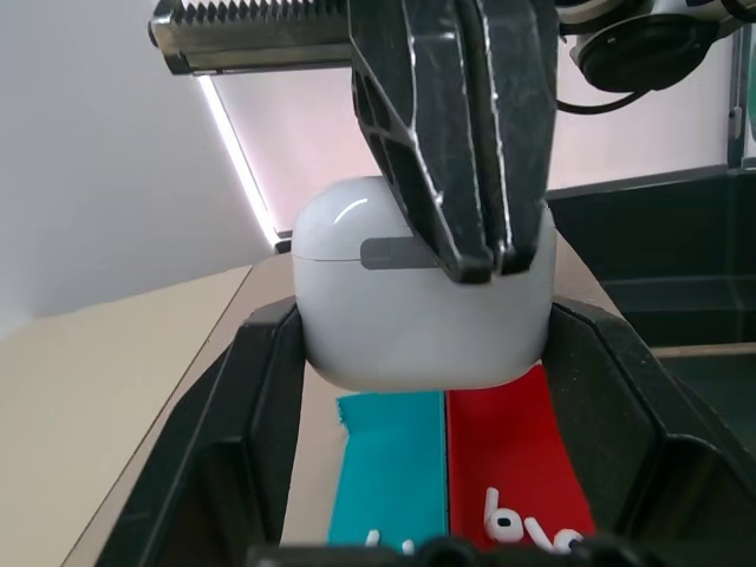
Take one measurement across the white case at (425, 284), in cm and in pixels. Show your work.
Real size ≈ 4.9 cm
Endpoints: (294, 284), (553, 284)
Size in pixels = 553 − 294 = 259 px
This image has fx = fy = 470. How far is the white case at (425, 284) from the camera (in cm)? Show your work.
Depth = focal length × real size ÷ size in pixels = 470 × 4.9 ÷ 259 = 8.9 cm
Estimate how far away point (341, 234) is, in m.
0.09
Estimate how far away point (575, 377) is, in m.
0.08
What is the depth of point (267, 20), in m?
0.09
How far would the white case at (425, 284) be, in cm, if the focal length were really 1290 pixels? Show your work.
Depth = focal length × real size ÷ size in pixels = 1290 × 4.9 ÷ 259 = 24.4 cm
